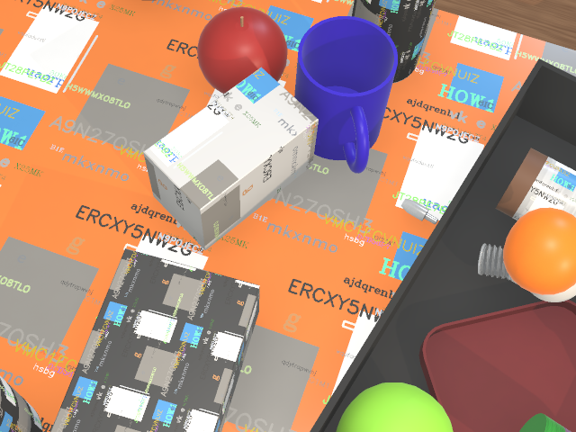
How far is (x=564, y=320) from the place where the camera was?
62.3 cm

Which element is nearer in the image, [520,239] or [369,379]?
[520,239]

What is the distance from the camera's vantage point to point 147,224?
2.139 feet

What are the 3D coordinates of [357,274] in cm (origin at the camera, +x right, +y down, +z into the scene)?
(5.6, 4.6, 64.0)

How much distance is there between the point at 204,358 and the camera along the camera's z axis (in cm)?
54.6

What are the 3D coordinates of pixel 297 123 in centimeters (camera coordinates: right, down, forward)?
(0.7, -7.1, 61.6)

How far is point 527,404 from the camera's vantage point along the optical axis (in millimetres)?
592

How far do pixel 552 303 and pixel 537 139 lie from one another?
0.16 metres

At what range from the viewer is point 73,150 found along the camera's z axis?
680mm

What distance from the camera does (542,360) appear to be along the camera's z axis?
608mm

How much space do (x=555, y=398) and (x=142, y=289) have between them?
31.4cm

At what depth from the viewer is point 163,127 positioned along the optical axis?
2.278 feet

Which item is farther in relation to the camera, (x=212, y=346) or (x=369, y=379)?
(x=369, y=379)

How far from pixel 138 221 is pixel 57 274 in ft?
0.25

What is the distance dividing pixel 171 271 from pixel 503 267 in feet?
0.83

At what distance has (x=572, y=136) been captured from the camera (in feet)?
2.27

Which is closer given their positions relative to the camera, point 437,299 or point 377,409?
point 377,409

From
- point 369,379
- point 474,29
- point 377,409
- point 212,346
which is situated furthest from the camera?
point 474,29

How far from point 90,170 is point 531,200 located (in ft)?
1.18

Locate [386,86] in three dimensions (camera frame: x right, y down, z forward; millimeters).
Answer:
(75, -99, 614)

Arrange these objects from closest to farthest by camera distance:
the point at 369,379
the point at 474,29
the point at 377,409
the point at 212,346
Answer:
the point at 377,409 → the point at 212,346 → the point at 369,379 → the point at 474,29

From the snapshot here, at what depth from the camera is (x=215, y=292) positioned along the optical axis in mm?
567

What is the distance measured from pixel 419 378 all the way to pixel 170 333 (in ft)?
0.62
